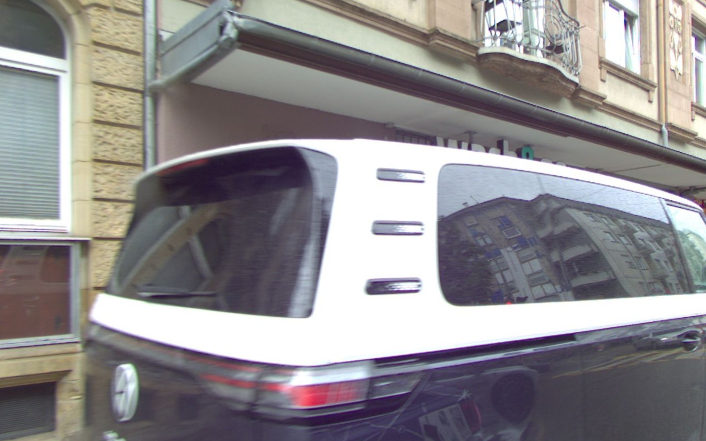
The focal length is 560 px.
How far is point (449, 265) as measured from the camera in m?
2.17

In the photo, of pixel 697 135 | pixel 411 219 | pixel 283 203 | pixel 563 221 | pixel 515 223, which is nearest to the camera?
pixel 411 219

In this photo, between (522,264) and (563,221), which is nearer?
(522,264)

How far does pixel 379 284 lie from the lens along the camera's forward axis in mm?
3760

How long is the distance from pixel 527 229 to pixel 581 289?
136 cm

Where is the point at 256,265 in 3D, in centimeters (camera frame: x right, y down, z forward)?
(-26, 12, 155)

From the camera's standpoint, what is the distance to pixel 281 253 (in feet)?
5.52

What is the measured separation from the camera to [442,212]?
5.67ft

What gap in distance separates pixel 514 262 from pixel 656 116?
10917 millimetres

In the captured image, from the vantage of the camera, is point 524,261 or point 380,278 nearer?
point 524,261

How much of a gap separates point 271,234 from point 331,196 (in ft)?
1.10

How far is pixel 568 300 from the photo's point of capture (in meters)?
3.08

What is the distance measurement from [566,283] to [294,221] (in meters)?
2.00

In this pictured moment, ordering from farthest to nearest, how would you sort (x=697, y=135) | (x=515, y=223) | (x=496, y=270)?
(x=697, y=135) > (x=496, y=270) > (x=515, y=223)

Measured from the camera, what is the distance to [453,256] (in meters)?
2.02

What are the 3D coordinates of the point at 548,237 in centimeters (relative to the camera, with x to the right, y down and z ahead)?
(79, 6, 218)

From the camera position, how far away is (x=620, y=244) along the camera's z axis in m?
3.04

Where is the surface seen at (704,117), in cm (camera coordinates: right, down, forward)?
(854, -239, 1319)

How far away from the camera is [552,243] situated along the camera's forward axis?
6.67 feet

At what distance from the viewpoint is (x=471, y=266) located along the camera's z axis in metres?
2.04

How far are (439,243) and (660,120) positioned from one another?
11691 mm

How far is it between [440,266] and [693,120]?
43.4 ft

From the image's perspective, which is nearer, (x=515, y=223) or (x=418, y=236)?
(x=418, y=236)
